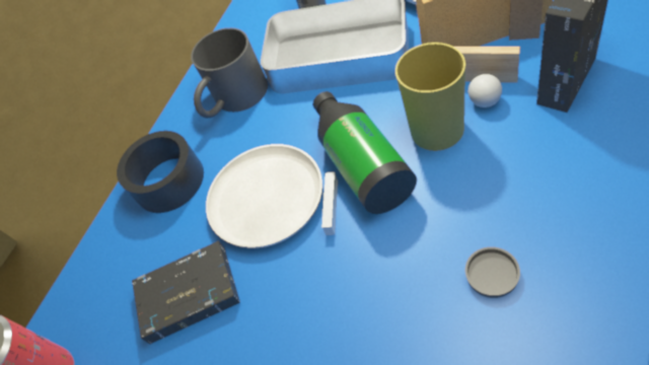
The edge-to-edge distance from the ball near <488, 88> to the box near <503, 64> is 0.5in.
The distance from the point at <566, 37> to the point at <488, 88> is 4.3in.
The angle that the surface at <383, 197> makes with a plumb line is 0°.
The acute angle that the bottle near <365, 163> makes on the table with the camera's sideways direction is 63°.
